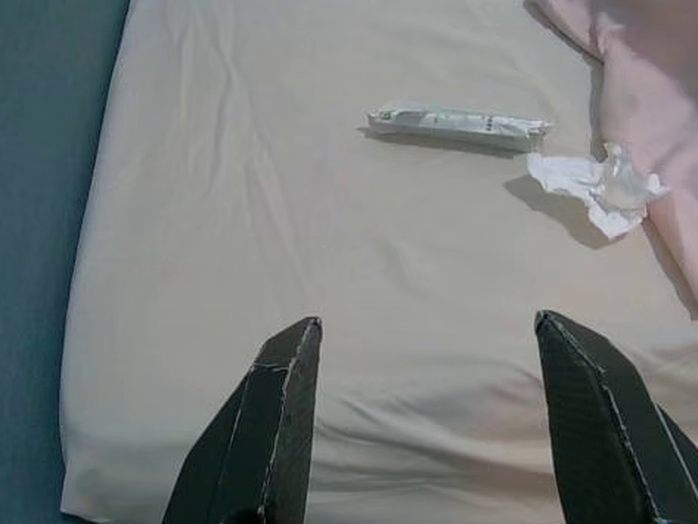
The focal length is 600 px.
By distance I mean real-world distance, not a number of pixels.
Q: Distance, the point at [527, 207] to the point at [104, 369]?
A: 30.6 centimetres
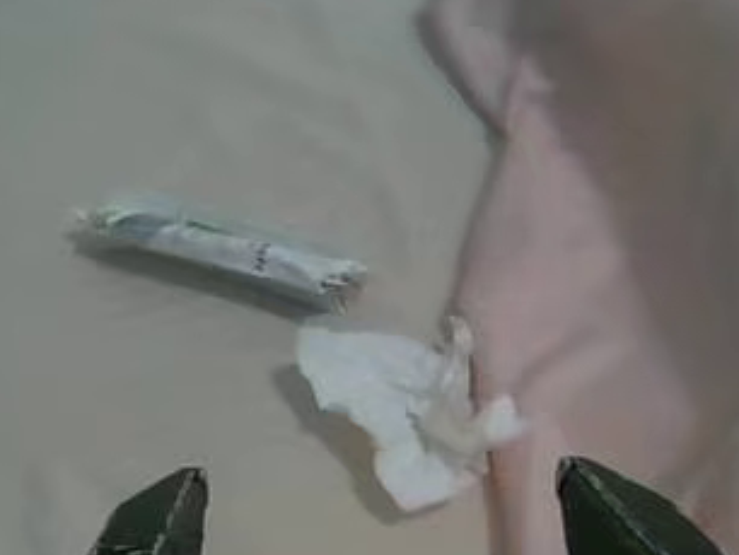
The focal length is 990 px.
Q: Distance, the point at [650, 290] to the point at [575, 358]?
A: 3.8 centimetres
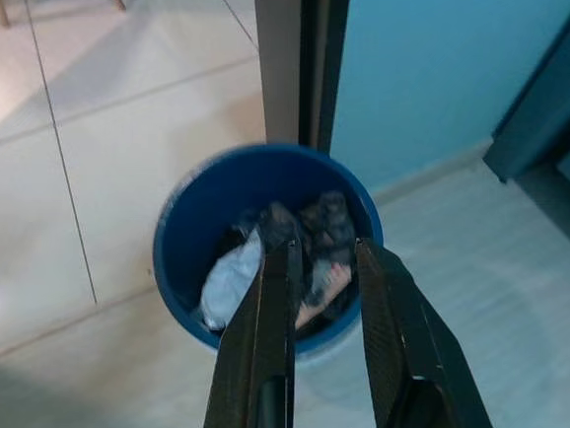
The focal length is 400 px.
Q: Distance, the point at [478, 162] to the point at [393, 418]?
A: 95.3 centimetres
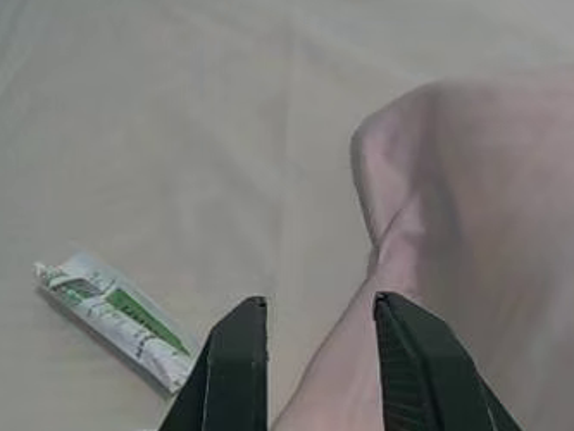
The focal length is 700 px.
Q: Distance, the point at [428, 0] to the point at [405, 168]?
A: 25.7 centimetres
